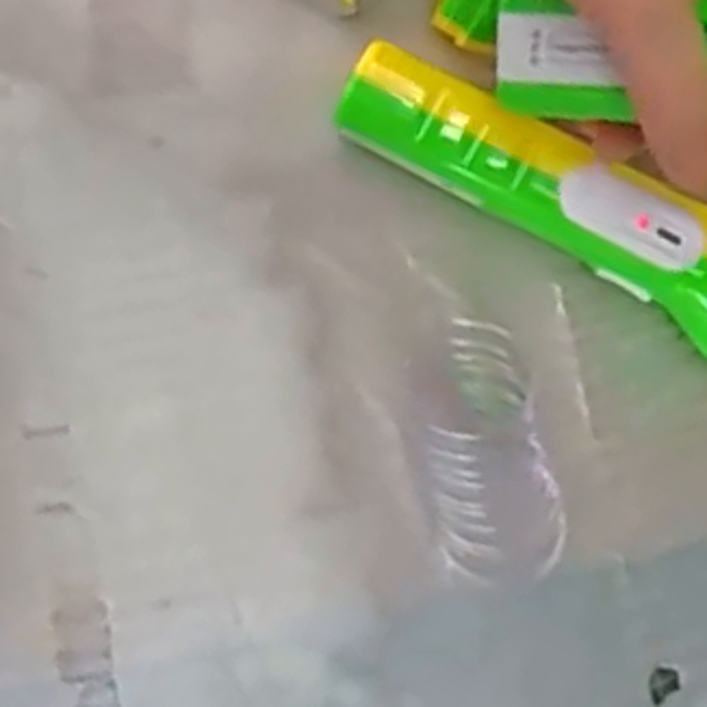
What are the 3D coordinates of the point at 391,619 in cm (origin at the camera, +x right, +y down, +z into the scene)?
(1.2, 8.6, 41.1)

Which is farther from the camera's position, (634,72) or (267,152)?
(267,152)

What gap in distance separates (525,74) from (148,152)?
0.141 meters

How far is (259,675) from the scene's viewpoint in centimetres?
40.5

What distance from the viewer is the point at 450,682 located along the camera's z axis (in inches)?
16.21

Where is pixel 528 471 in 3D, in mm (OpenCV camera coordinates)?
(58, 39, 420)

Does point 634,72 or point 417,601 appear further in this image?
point 417,601

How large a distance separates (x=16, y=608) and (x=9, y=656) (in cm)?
1.5

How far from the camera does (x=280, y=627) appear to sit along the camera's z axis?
0.407 meters

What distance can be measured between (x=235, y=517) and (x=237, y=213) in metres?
0.104

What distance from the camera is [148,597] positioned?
403 mm

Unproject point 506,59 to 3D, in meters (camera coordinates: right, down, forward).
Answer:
(0.043, -0.083, 0.352)

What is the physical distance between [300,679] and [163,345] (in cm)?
11.7

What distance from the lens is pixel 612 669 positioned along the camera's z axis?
1.375ft

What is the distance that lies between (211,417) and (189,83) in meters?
0.117

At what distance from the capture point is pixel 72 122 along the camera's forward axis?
419 millimetres

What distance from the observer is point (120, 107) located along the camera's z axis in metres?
0.423

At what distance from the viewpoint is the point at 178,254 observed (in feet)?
1.385

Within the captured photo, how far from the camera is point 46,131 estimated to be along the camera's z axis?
41.6cm

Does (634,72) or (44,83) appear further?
(44,83)

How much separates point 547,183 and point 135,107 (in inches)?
5.64
